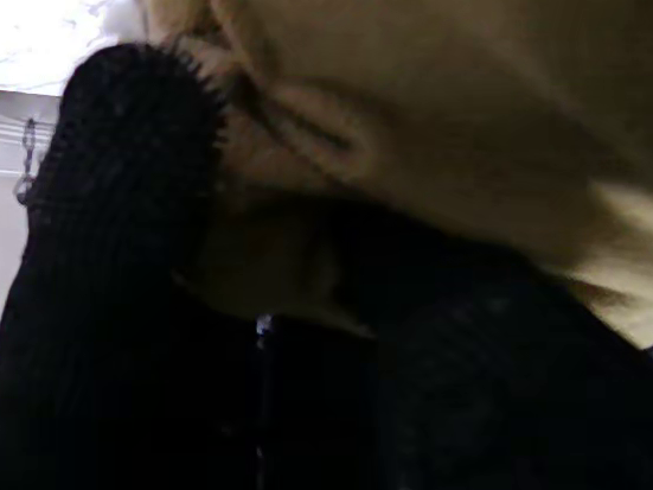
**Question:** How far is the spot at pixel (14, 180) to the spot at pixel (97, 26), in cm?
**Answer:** My estimate is 24.6 centimeters.

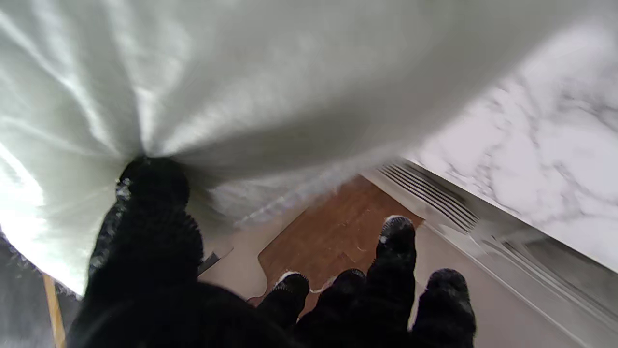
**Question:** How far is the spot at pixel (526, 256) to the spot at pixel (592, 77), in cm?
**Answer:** My estimate is 27.5 centimeters.

